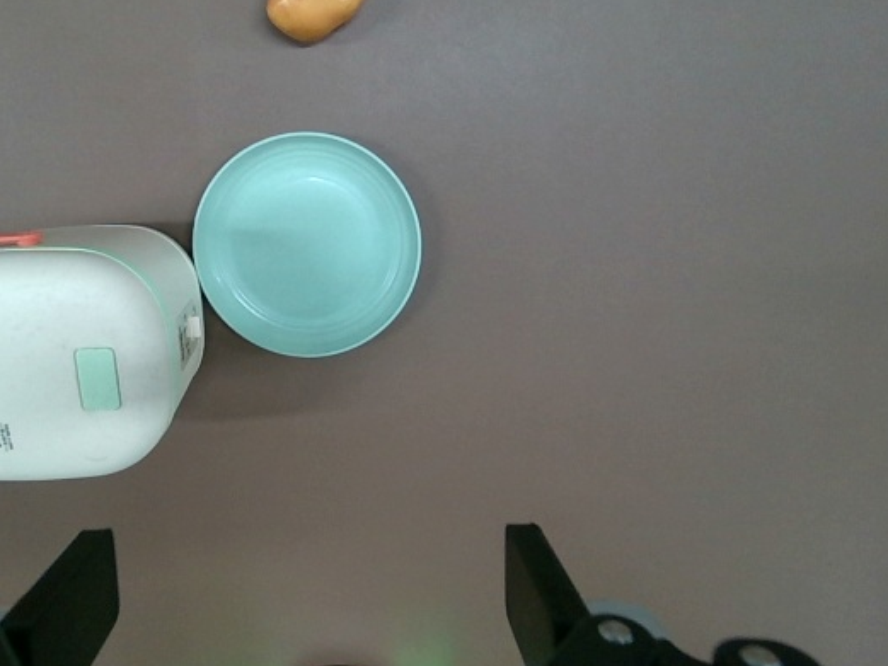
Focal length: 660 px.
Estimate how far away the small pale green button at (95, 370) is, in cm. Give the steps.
Physical size ≈ 4.2 cm
Edges: (93, 348), (101, 409)
Apparent size = √((101 − 93)² + (409 − 348)²) = 62 px
Distance from the camera = focal length × physical size / apparent size = 660 × 4.2 / 62 = 44.7 cm
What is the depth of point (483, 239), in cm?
59.5
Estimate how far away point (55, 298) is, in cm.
41.7
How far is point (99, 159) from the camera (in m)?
0.573
